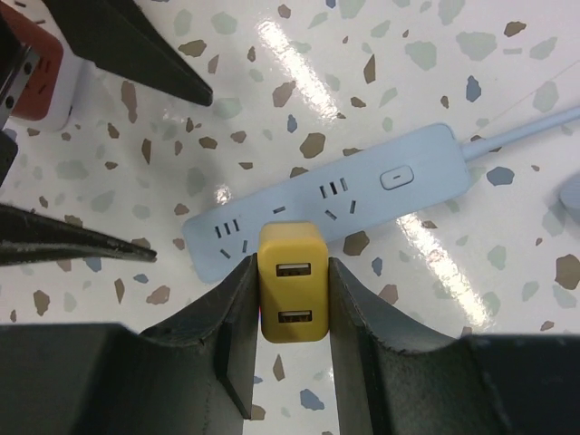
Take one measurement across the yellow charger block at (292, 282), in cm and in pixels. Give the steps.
True span ≈ 2.5 cm
Edge pixels: (260, 283), (328, 281)
Apparent span = √((328 - 260)² + (283 - 281)²) = 68 px
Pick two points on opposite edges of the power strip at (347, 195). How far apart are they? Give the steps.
True span ≈ 17.2 cm
Edge pixels: (190, 252), (462, 154)
Apparent span = √((462 - 190)² + (252 - 154)²) = 289 px
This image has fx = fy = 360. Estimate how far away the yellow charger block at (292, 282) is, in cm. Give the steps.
Depth = focal length × true span / apparent span = 360 × 2.5 / 68 = 13.2 cm
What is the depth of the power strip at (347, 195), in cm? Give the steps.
Depth = focal length × true span / apparent span = 360 × 17.2 / 289 = 21.4 cm
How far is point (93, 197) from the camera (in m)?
0.266
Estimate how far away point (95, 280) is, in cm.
26.8
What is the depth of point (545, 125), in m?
0.213
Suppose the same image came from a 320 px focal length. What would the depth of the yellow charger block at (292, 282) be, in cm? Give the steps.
Depth = focal length × true span / apparent span = 320 × 2.5 / 68 = 11.8 cm
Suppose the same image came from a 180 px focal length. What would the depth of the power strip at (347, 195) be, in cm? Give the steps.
Depth = focal length × true span / apparent span = 180 × 17.2 / 289 = 10.7 cm
